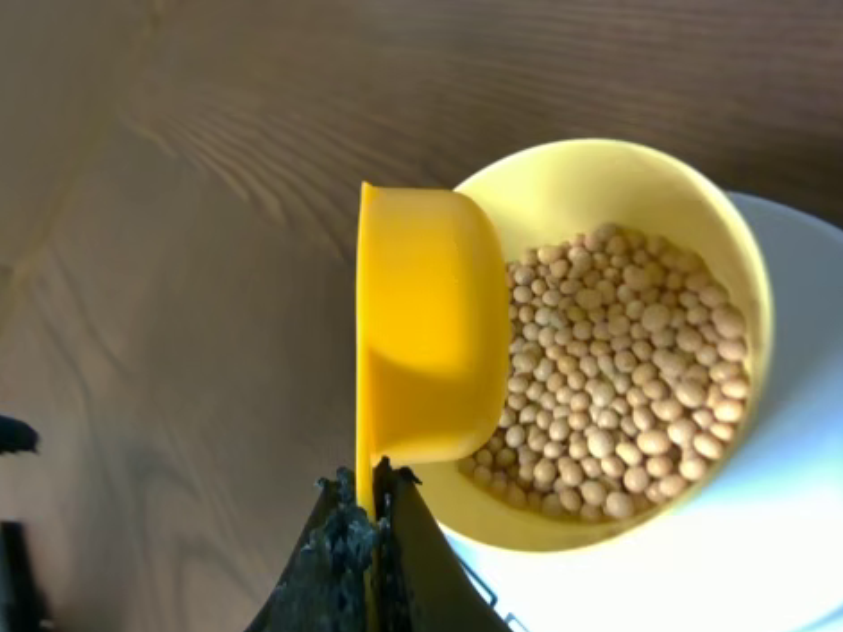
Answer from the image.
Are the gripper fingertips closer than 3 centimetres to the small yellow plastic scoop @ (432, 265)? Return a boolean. False
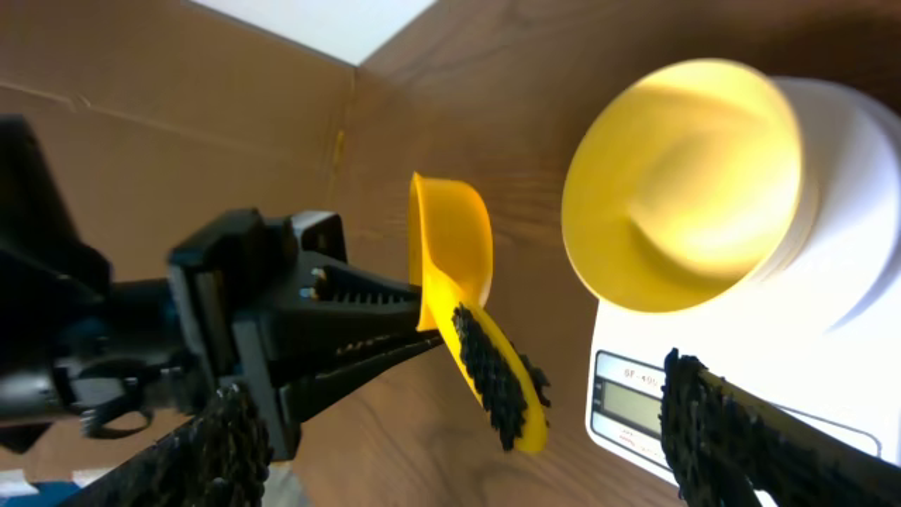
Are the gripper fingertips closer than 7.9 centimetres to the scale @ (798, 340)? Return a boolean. False
